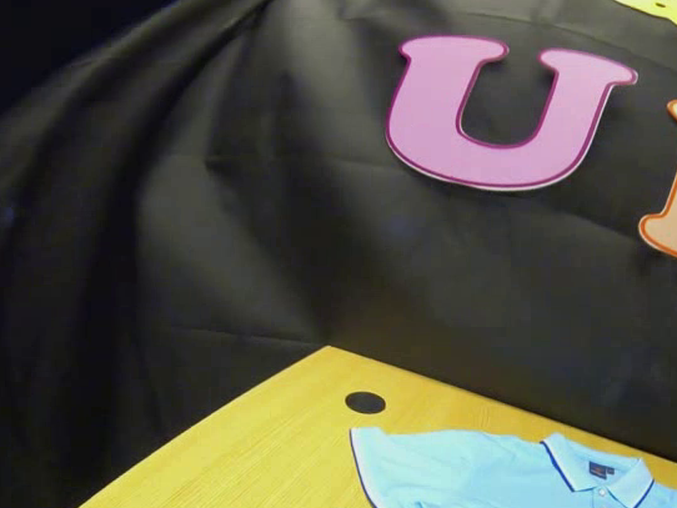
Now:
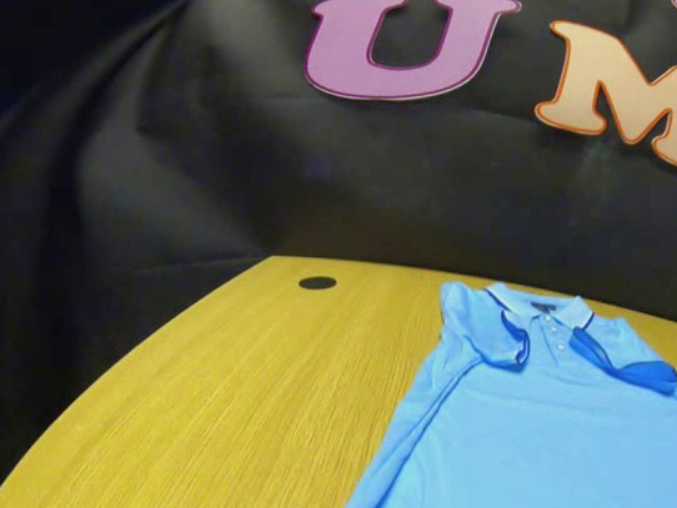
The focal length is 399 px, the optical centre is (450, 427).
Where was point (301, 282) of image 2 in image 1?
[349, 397]
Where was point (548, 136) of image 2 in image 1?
[648, 259]
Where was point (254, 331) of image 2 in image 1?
[278, 464]
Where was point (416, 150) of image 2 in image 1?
[498, 258]
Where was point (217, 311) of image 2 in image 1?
[248, 420]
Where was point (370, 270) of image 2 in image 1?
[424, 391]
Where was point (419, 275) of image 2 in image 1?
[475, 407]
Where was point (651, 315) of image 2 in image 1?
out of view
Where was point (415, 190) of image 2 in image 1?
[489, 305]
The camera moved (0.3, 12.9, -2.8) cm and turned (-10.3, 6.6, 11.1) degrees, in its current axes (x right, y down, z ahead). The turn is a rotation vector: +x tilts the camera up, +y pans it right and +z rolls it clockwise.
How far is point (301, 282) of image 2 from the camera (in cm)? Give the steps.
In image 1: (349, 397)
Lens distortion: too large to triangulate
Estimated depth ≈ 49.7 cm
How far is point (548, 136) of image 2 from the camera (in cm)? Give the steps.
In image 1: (648, 259)
Lens distortion: too large to triangulate
Estimated depth ≈ 42.9 cm
